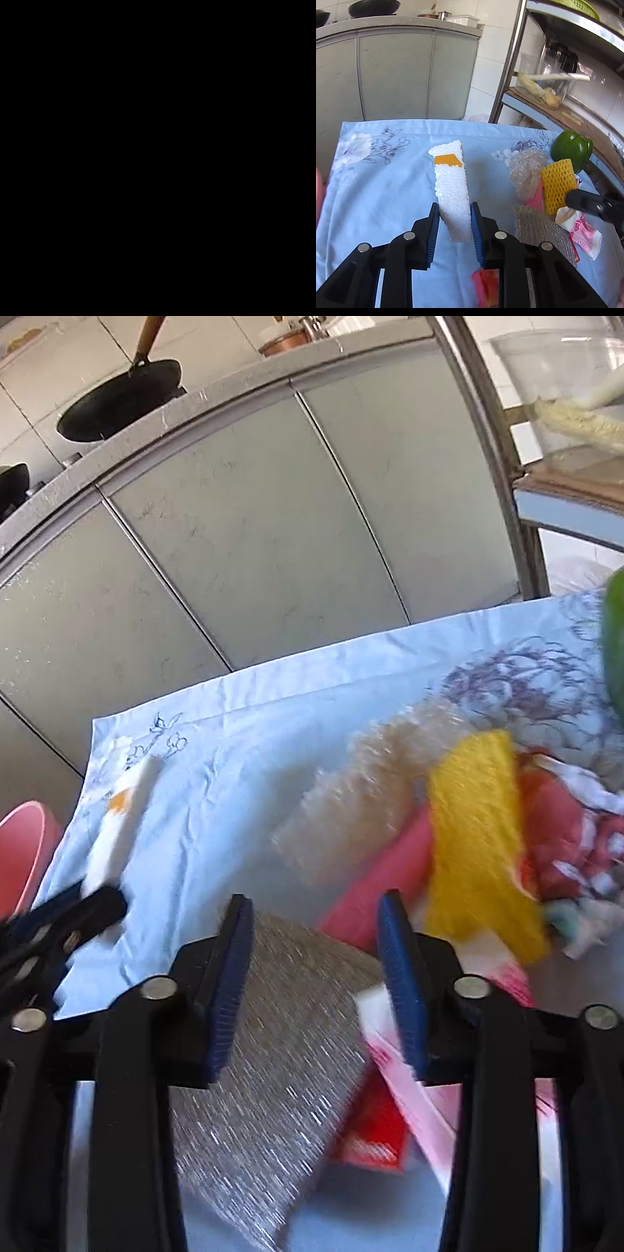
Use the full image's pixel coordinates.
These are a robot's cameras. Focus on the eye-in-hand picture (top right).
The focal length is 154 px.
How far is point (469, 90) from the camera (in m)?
1.054
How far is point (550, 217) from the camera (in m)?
0.192
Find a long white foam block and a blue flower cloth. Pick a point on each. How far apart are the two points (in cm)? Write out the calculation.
Long white foam block: pixel (453, 189), depth: about 12.7 cm
Blue flower cloth: pixel (377, 199), depth: about 17.2 cm
Offset across the image: about 9.8 cm
Depth offset = 17.2 - 12.7 = 4.5 cm
Straight-line distance = sqrt(offset across the image^2 + depth offset^2) = sqrt(9.8^2 + 4.5^2) = 10.8 cm
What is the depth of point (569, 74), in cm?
35.6
